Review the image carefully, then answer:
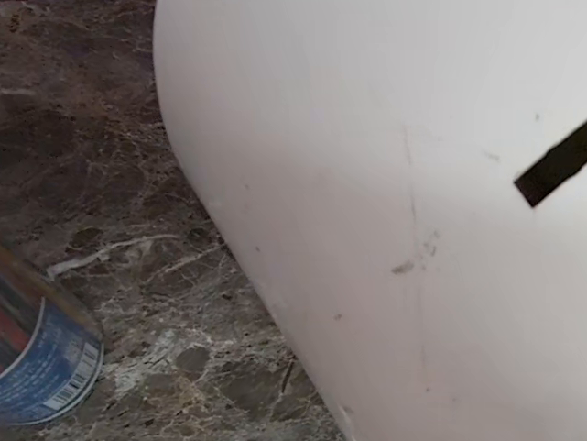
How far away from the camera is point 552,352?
0.107 meters

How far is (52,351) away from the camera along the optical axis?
0.313m

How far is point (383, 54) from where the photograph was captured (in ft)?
0.462

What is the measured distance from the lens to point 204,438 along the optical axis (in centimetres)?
34.2

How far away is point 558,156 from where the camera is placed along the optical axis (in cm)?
11.2

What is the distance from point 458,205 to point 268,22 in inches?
2.58

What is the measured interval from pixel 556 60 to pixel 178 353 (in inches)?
11.20

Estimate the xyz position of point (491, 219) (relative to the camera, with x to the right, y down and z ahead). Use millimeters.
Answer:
(38, -1, 117)

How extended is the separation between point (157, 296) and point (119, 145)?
0.088 metres

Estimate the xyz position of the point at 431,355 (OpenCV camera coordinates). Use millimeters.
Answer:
(28, 26, 126)

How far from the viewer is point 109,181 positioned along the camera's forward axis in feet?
1.323

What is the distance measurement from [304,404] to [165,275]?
0.101m

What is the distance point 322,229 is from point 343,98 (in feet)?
0.090

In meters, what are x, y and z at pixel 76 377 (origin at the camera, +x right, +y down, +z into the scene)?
(-0.099, 0.074, 0.339)

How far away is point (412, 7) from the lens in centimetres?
13.8

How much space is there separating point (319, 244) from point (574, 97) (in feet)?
0.213

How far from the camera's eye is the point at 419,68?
13.5 centimetres

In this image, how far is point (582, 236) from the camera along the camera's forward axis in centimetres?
10.6
